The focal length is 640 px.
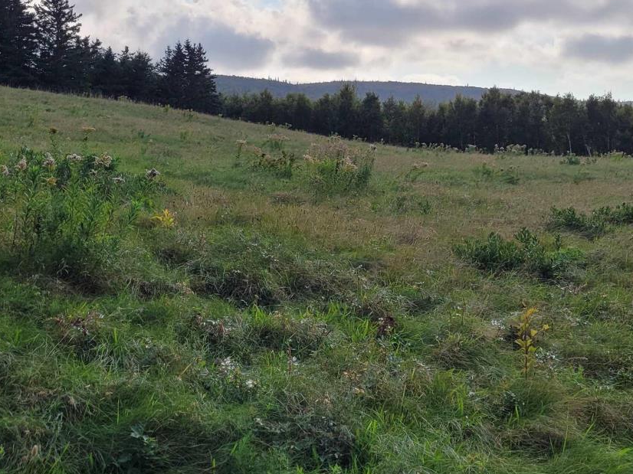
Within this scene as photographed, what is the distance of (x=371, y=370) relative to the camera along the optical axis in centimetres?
443

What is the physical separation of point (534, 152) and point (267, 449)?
30.4 metres

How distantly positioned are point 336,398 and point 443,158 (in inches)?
722

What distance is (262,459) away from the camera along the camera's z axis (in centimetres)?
333

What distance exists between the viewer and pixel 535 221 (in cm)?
1017

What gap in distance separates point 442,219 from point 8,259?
6.57 meters

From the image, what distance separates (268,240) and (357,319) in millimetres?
1814

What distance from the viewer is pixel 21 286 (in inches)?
184

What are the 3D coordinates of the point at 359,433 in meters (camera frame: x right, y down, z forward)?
(0.25, 1.10, 3.67)

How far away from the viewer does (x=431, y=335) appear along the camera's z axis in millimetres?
5345

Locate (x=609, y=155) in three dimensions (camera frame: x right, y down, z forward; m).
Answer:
(11.81, -3.32, 25.52)

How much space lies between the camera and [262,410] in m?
3.75

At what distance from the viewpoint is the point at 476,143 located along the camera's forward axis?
60763 mm

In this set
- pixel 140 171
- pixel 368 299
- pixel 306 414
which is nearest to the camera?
pixel 306 414

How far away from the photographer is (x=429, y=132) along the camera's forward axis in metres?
63.1

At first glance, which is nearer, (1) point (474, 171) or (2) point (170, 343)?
(2) point (170, 343)

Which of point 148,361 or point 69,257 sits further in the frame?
point 69,257

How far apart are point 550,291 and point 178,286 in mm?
3952

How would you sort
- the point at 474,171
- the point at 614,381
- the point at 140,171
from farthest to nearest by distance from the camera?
1. the point at 474,171
2. the point at 140,171
3. the point at 614,381

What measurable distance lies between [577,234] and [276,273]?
17.9 feet

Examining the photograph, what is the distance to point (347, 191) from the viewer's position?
11.2 meters

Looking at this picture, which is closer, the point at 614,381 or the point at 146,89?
the point at 614,381

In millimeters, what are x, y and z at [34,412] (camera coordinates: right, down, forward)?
(-1436, 887, 3353)
